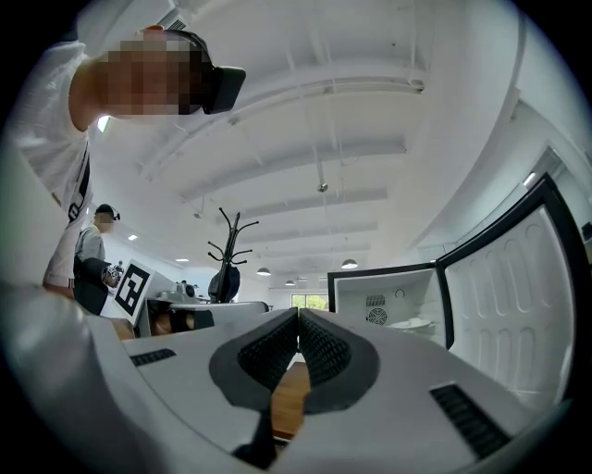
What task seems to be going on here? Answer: It's unclear, but perhaps something involving the open appliance.
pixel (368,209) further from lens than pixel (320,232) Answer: no
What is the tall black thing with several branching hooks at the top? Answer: A coat rack.
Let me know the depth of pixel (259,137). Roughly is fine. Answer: 2.5 metres
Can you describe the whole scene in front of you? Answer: You are in a bright room with white walls and a high white ceiling with pendant lamps. Your gripper's dark textured fingers are in front, with an open box-like appliance with a white interior on the right and a black coat rack further back. A person wearing a headset leans in at the upper left, and another person in a cap stands behind them.
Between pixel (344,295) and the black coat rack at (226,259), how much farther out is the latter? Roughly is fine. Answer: 0.4 metres
